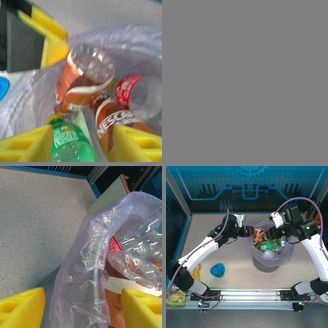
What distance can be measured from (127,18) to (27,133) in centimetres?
54.2

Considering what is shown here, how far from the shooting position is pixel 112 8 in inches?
20.71

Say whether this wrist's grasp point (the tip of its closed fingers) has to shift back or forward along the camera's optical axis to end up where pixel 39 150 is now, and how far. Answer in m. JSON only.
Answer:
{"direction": "back", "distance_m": 0.028}

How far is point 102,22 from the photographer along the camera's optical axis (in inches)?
20.33

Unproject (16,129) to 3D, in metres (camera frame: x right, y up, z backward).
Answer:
(-0.084, -0.063, -0.170)

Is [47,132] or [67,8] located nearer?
[47,132]

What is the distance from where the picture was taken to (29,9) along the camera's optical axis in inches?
7.02

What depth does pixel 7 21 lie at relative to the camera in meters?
0.113

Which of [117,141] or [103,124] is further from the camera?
[103,124]

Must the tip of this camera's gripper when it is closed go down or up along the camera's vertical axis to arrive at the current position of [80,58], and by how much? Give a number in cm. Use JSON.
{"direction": "up", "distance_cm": 6.0}

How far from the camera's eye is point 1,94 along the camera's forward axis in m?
0.398

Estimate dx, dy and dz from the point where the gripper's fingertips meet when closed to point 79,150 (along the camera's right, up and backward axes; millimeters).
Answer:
(-3, -37, -42)

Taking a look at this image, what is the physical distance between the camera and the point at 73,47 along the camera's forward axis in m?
0.166

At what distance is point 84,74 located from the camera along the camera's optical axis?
0.138 meters

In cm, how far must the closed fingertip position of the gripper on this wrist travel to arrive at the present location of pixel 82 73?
6.3

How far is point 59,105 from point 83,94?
55 millimetres

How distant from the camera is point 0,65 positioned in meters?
0.141

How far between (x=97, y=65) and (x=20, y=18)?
87 mm

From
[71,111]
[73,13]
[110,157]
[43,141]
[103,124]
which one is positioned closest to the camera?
[43,141]

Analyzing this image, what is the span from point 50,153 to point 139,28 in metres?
0.148

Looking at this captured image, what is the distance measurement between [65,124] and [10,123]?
7.0cm

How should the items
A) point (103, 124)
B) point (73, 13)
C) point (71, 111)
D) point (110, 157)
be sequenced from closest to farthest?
point (110, 157) → point (103, 124) → point (71, 111) → point (73, 13)

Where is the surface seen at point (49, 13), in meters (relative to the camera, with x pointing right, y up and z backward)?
(-0.139, 0.299, -0.586)

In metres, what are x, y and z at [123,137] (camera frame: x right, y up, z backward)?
(0.024, -0.031, -0.073)

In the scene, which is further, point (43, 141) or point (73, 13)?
point (73, 13)

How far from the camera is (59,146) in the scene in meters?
0.133

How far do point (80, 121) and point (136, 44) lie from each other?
13.9 centimetres
